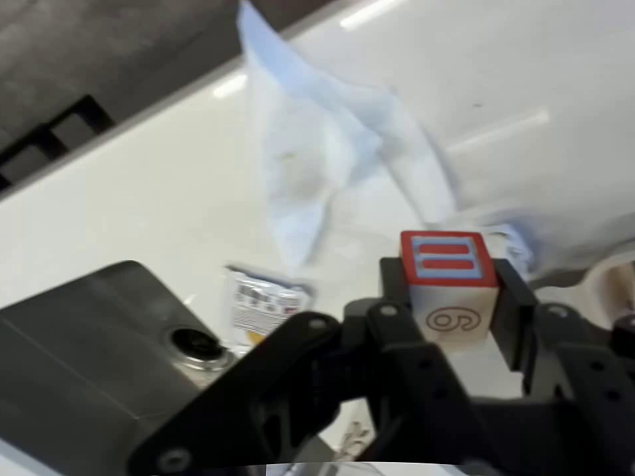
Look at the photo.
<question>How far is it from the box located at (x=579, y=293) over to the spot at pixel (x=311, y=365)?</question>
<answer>approximately 0.237m</answer>
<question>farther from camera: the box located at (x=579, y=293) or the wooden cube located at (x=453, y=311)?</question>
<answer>the box</answer>
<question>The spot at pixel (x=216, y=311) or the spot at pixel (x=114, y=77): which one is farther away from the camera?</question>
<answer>the spot at pixel (x=114, y=77)</answer>
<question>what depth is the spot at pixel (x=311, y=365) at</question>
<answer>approximately 0.109m</answer>
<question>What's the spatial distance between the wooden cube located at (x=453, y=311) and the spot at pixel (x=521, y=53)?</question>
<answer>approximately 0.153m</answer>
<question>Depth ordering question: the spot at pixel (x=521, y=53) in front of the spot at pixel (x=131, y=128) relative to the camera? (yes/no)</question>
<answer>yes</answer>
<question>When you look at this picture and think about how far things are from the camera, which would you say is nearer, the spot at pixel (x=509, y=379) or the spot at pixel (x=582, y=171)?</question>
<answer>the spot at pixel (x=582, y=171)</answer>
